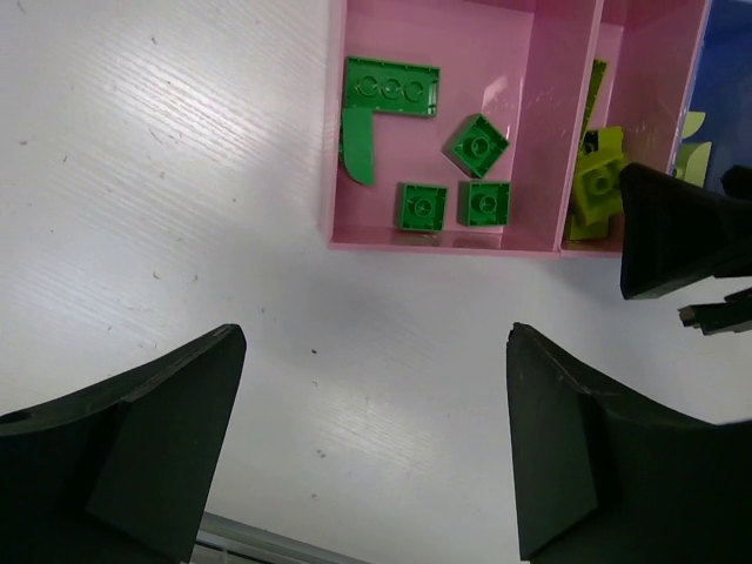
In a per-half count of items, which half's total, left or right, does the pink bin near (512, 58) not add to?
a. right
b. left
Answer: b
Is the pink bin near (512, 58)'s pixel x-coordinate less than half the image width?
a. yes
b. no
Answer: b
